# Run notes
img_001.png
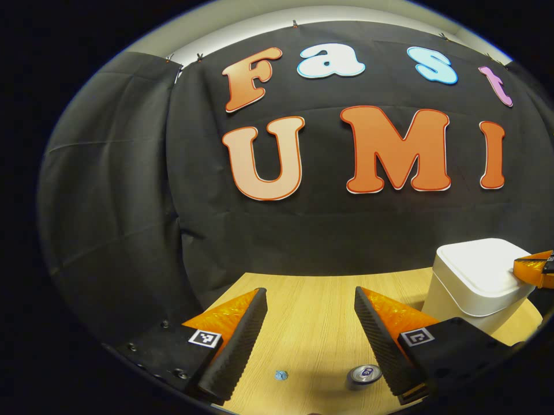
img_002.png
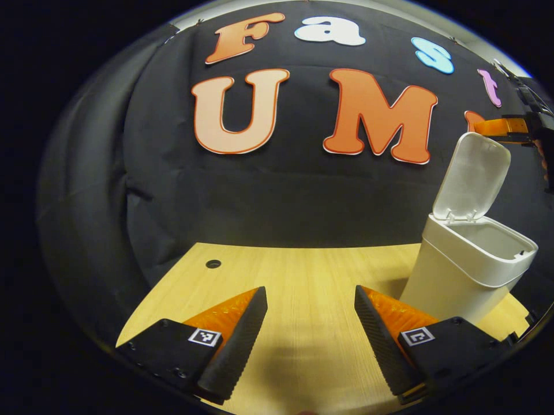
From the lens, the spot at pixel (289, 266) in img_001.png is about 0.653 metres away.
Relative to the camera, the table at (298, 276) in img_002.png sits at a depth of 0.492 metres.
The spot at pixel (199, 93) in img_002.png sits 0.422 metres from the camera.
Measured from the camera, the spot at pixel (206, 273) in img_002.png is 0.505 metres away.
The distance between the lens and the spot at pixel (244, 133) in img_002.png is 0.463 metres.
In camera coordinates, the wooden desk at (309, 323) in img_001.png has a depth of 0.412 metres.
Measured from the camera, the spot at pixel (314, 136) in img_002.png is 0.450 metres away.
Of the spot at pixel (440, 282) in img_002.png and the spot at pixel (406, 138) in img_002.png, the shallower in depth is the spot at pixel (440, 282) in img_002.png.
